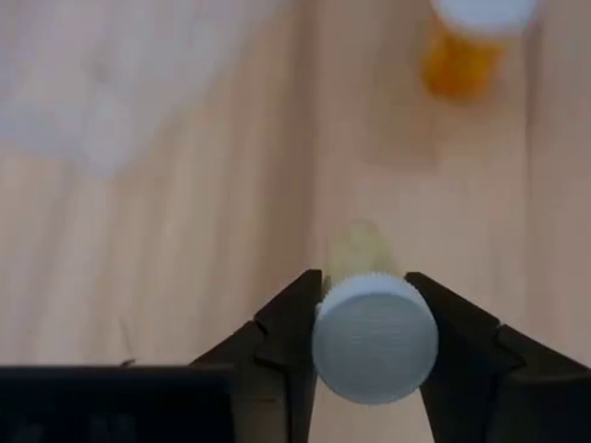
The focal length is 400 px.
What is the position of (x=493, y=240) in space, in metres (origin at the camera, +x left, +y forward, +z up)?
(-0.100, 0.193, -0.010)

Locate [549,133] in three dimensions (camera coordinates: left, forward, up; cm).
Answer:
(-13.6, 20.0, 4.7)

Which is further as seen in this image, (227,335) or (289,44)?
(289,44)

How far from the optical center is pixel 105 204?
231mm

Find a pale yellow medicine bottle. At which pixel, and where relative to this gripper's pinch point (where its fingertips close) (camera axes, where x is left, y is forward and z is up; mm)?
[356,251], offset (-10, 92, 5)

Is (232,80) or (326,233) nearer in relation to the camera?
(326,233)

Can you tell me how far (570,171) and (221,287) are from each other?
0.19 metres

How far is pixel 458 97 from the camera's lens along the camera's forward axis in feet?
0.70

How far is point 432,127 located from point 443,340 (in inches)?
6.37

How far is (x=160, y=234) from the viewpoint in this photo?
222 mm

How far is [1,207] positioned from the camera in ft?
0.79

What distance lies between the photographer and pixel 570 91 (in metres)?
0.20

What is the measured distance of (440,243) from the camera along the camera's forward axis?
19.7cm

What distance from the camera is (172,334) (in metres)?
0.21

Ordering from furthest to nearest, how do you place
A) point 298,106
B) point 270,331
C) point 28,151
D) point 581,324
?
1. point 28,151
2. point 298,106
3. point 581,324
4. point 270,331

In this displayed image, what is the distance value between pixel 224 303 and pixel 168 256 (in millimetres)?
40

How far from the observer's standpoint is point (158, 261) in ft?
0.72

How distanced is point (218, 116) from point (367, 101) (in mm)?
85
